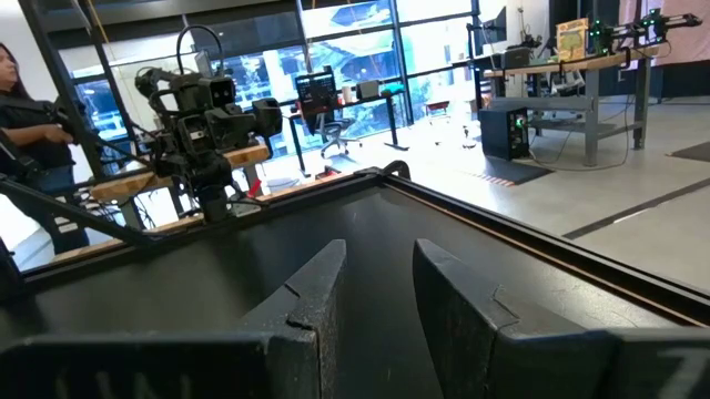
Of pixel (459, 252) and pixel (413, 24), which lies nearer to the camera? Closer: pixel (459, 252)
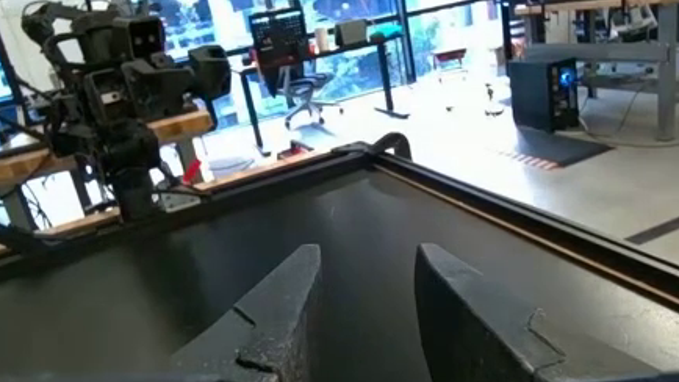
Of pixel (285, 196) and pixel (111, 36), which lies nearer to the camera? Closer: pixel (111, 36)
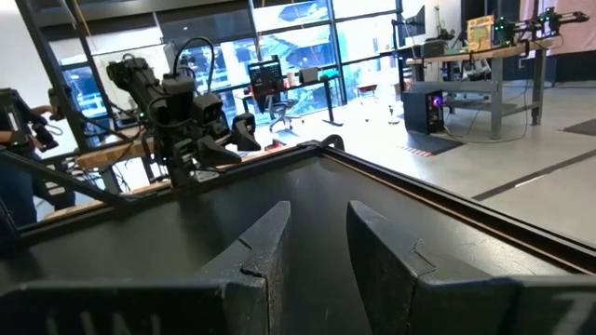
Of pixel (506, 199) and pixel (373, 266), which lies nearer to the camera? Closer: pixel (373, 266)
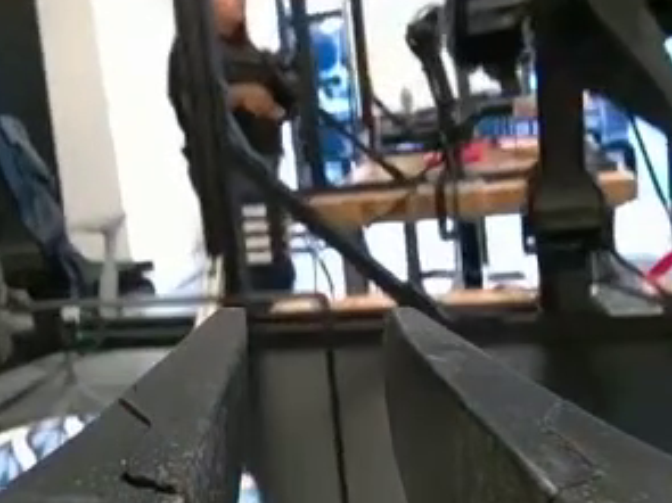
Of pixel (342, 415) and pixel (547, 312), which lies nearer to the camera? Closer: pixel (342, 415)
